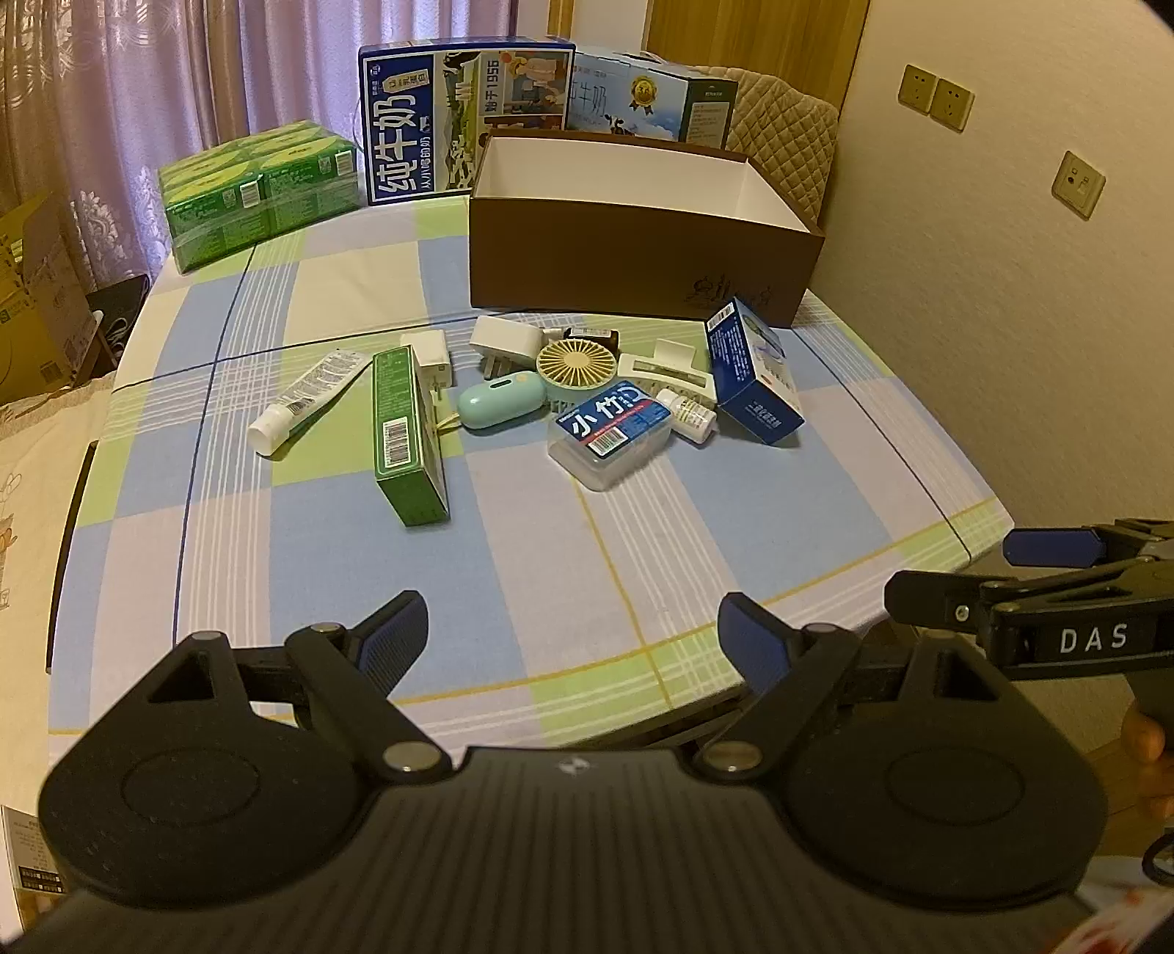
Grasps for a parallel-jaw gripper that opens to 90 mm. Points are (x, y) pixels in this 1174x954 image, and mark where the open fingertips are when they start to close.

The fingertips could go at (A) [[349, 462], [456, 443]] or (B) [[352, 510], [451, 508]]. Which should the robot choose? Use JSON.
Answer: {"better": "A", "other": "off_balance"}

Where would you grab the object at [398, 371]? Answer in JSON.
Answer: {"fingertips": [[363, 441], [440, 427]]}

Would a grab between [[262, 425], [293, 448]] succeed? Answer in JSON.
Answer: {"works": true}

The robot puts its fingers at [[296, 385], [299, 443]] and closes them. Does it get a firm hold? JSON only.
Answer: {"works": false, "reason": "slips"}

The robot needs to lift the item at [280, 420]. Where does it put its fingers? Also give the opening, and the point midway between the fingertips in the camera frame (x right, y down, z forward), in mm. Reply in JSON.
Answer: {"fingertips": [[266, 403], [331, 423]], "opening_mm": 71, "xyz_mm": [-221, -44, 396]}

